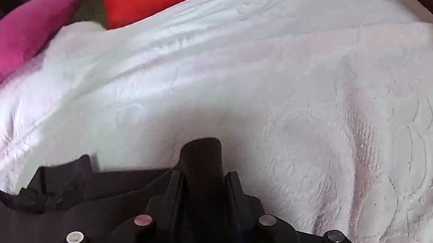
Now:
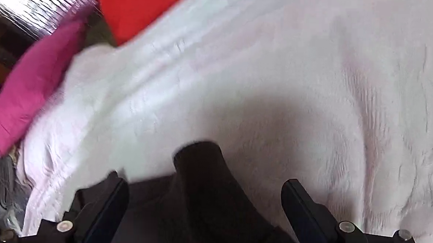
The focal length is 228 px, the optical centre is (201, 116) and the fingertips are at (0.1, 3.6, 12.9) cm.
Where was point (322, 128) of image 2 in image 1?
[319, 153]
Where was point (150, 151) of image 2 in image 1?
[130, 141]
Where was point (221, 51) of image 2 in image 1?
[227, 59]
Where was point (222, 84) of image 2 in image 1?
[224, 90]
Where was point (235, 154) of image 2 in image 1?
[229, 161]
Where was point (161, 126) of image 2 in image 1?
[147, 118]
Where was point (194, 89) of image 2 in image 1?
[191, 89]
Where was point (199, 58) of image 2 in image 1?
[203, 60]
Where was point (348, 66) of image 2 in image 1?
[349, 102]
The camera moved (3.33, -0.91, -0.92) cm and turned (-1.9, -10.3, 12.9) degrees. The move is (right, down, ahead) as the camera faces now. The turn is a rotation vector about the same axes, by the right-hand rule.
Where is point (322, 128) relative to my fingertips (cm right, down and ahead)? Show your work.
In image 1: (319, 153)
Lens distortion: large, but it mostly cancels out here
Without the rotation = (319, 153) rotated by (1.9, 10.3, -12.9) degrees = (382, 114)
Disparity in x = 382 − 322 = 60 px
Pixels from centre = 382 − 201 = 181 px
Depth = (focal length × move right − pixels from centre × move ahead) / disparity = (228 × 3.33 − 181 × (-0.92)) / 60 = (759.24 − (-166.52)) / 60 = 925.76 / 60 = 15.4 cm
Right of the camera ≈ 9.2 cm
Down from the camera ≈ 0.9 cm
From the fingertips = (right, down, depth) − fingertips = (9.2, 0.9, 15.4) − (0.1, 3.6, 12.9) = (9.1, -2.7, 2.5) cm
Would closing now pinch that exact spot? no
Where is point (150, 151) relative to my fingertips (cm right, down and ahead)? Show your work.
In image 1: (130, 141)
Lens distortion: small
Without the rotation = (130, 141) rotated by (1.9, 10.3, -12.9) degrees = (179, 143)
Disparity in x = 179 − 150 = 29 px
Pixels from centre = 179 − 201 = -22 px
Depth = (focal length × move right − pixels from centre × move ahead) / disparity = (228 × 3.33 − (-22) × (-0.92)) / 29 = (759.24 − 20.24) / 29 = 739 / 29 = 25.5 cm
Right of the camera ≈ -5.9 cm
Down from the camera ≈ 4.0 cm
From the fingertips = (right, down, depth) − fingertips = (-5.9, 4.0, 25.5) − (0.1, 3.6, 12.9) = (-6.0, 0.4, 12.6) cm
Would closing now pinch that exact spot? no
